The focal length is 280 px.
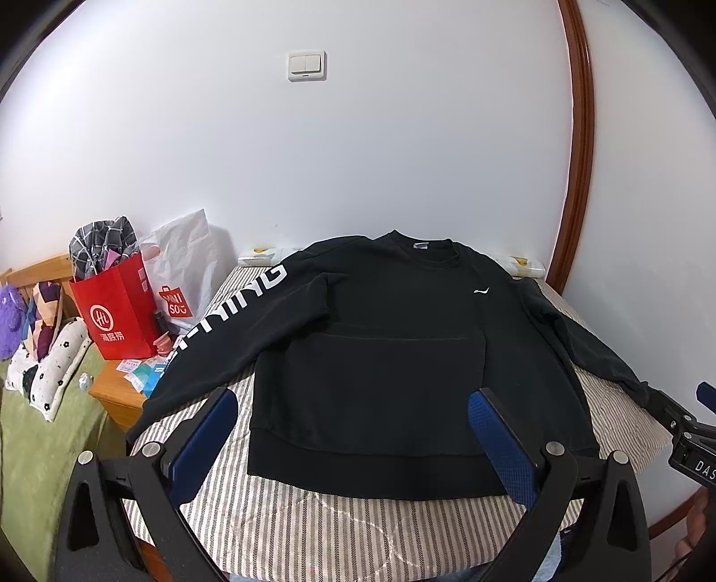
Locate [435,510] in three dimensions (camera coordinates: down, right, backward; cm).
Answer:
(20.7, 8.3, -21.3)

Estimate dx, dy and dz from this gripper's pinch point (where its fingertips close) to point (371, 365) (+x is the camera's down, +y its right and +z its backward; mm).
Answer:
(47, 25, -250)

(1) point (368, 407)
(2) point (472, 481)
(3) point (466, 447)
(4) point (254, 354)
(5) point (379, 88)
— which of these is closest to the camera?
(2) point (472, 481)

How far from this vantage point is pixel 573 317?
1.726ft

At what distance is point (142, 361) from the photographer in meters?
0.544

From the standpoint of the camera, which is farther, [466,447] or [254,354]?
[254,354]

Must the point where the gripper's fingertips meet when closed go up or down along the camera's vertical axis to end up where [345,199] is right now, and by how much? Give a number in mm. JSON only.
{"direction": "up", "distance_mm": 283}

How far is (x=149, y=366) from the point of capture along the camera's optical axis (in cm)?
53.1

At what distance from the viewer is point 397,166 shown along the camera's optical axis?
0.557m

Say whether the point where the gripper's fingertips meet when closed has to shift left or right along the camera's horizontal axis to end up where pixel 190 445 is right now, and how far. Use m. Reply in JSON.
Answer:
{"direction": "left", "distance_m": 0.051}

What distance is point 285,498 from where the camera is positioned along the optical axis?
0.223m

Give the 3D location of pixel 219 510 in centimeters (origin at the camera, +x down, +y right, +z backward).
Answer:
(20.7, -13.6, -19.5)

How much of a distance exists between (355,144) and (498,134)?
1.165 ft

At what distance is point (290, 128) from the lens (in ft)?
1.655

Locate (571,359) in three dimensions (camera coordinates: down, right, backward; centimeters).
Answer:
(9.7, 40.5, -38.4)

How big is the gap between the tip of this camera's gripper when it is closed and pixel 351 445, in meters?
0.201

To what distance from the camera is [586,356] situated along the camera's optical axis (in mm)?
376

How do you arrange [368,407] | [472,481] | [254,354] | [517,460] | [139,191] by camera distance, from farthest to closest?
1. [139,191]
2. [254,354]
3. [368,407]
4. [472,481]
5. [517,460]

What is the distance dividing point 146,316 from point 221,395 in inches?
25.08

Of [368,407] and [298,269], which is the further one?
[298,269]

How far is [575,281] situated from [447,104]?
644 mm

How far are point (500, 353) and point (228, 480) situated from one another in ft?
1.457

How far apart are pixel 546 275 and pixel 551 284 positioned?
0.035 metres

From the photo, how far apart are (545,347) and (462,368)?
20.5 centimetres

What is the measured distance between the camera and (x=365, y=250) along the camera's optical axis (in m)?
0.606

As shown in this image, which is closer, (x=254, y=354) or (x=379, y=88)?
(x=254, y=354)

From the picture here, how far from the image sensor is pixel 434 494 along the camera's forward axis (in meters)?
0.232
